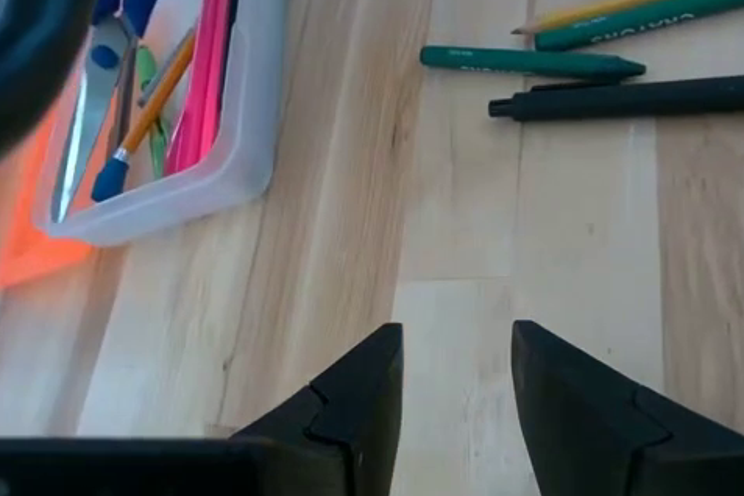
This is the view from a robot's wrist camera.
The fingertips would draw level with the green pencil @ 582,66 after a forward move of 0.086 m.
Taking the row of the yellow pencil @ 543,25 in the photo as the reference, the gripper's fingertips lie below it.
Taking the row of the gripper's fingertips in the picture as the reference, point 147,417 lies below it.
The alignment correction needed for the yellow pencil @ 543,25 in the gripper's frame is 0.038 m right and 0.073 m up.
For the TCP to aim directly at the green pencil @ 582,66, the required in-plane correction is 0.047 m right and 0.059 m up.
